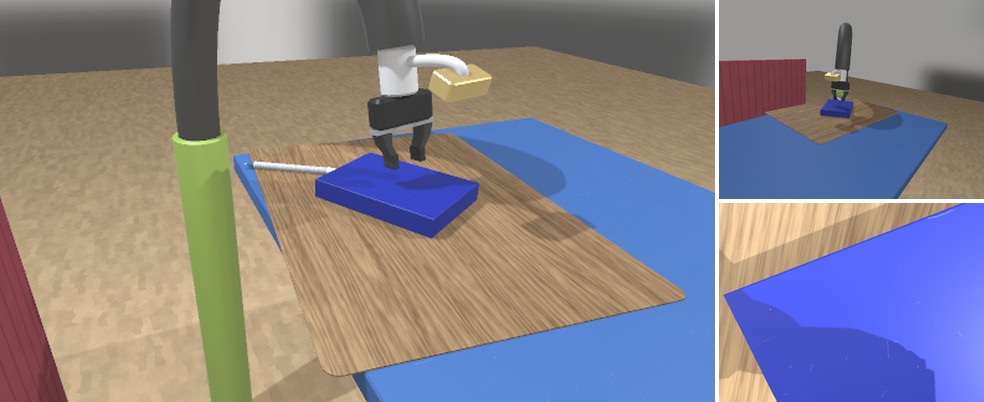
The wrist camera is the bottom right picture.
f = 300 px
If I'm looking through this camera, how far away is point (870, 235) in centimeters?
Close to 16.1 cm.
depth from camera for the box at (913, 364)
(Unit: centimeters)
It's about 14.0 cm away.
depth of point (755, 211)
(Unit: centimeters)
Looks like 16.9 cm.
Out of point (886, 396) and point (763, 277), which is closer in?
Point (886, 396) is in front.
